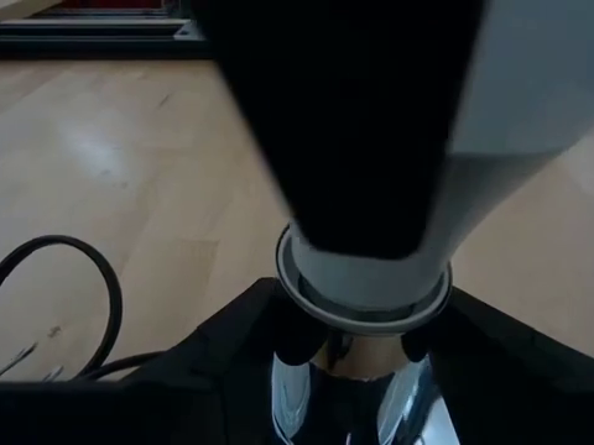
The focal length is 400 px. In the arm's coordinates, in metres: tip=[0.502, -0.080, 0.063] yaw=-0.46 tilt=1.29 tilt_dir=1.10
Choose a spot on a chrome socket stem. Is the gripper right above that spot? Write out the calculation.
Chrome socket stem: at (288, 393)
Where the gripper would land: (337, 402)
Gap right in the image ≈ -0.016 m
Gap up in the image ≈ -0.020 m (as if seen from straight overhead; perspective puts the point's pixel above the landing spot)
Image right, in the arm's axes = (cos(yaw), sin(yaw)) = (cos(-0.46), sin(-0.46)) = (0.896, -0.444)
Image up, in the arm's axes = (-sin(yaw), cos(yaw)) = (0.444, 0.896)
Move = gap right * image right + gap up * image up = -0.016 * (0.896, -0.444) + (-0.020) * (0.444, 0.896) = (-0.023, -0.011) m
Target = tip + move = (0.502, -0.080) + (-0.023, -0.011) = (0.479, -0.091) m
Length of the move = sqrt((-0.023)^2 + (-0.011)^2) = 0.025 m
Lined up (within 0.02 m)? 0.025 >= 0.02, so no
